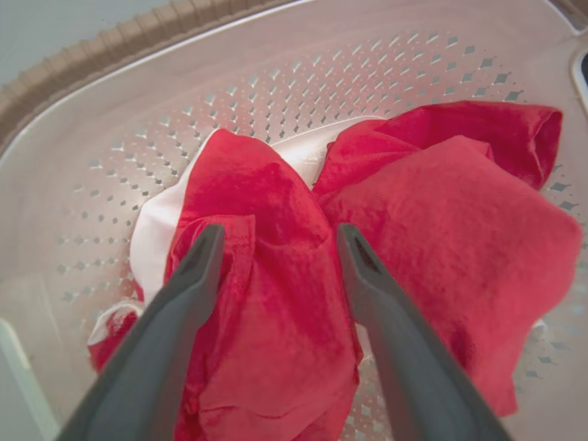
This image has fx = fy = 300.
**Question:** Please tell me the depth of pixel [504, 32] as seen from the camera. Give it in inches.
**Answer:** The z-distance from the camera to pixel [504, 32] is 6.0 in.

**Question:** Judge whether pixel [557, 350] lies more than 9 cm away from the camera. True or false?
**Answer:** true

